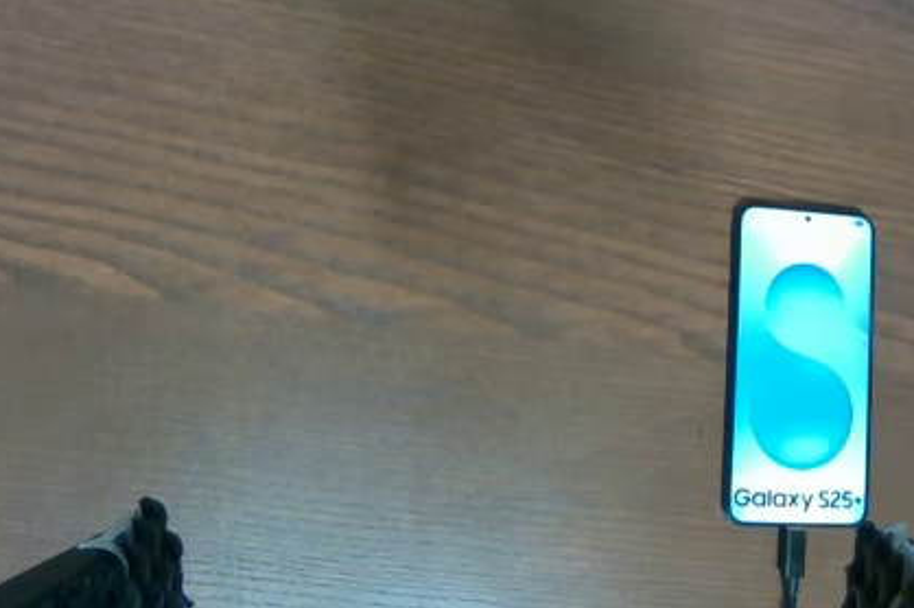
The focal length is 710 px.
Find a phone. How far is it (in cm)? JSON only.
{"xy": [799, 451], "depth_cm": 35.0}
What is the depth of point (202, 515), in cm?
30.6
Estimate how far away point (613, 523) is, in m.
0.338
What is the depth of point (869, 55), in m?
0.378
